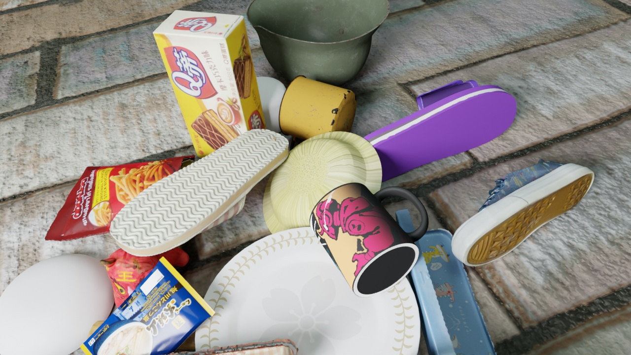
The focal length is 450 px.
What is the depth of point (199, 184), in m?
0.568
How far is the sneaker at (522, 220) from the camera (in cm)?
58.8
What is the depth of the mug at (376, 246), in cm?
50.2
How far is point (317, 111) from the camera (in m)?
0.681
